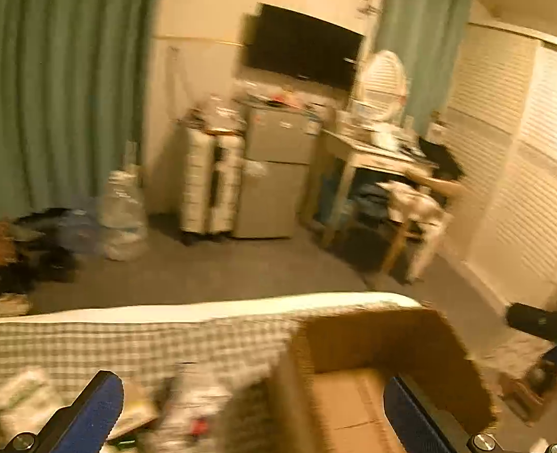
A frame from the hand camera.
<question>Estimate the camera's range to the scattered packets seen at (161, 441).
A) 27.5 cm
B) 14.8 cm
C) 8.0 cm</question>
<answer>A</answer>
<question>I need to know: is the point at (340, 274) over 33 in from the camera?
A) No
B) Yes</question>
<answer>B</answer>
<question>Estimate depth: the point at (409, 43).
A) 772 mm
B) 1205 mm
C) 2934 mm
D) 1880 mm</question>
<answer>D</answer>
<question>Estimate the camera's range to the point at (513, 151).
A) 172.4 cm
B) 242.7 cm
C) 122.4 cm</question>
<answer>A</answer>
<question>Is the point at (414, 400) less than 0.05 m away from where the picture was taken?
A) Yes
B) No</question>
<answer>B</answer>
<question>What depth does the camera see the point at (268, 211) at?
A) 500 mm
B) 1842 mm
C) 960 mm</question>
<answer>B</answer>
